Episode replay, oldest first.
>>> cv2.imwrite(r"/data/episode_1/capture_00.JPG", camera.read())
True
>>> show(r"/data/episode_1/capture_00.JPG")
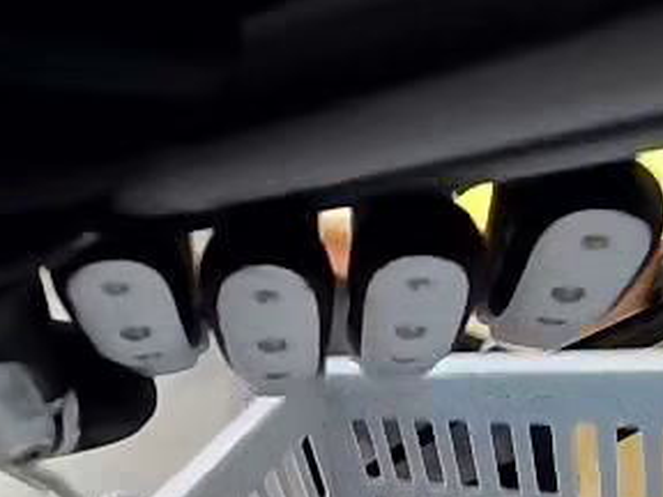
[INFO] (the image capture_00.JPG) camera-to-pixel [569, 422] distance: 22.9 cm
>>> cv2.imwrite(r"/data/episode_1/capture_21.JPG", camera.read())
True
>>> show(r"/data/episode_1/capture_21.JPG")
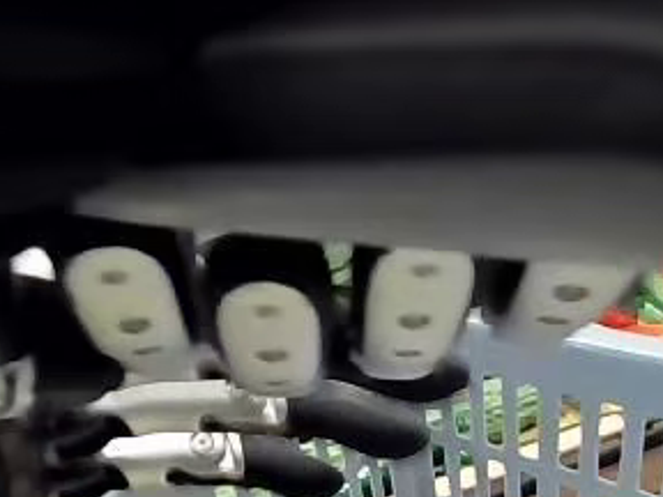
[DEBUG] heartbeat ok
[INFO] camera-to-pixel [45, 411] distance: 17.4 cm
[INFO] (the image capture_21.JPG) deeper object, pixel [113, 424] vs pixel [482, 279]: Pixel [113, 424]
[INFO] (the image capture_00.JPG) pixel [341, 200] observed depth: 7.3 cm
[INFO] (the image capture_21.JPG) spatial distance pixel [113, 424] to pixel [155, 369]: 11.3 cm
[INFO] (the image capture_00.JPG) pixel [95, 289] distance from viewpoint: 7.9 cm
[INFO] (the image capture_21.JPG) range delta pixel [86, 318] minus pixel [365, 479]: -20.7 cm
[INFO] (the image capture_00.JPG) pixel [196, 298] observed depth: 8.5 cm
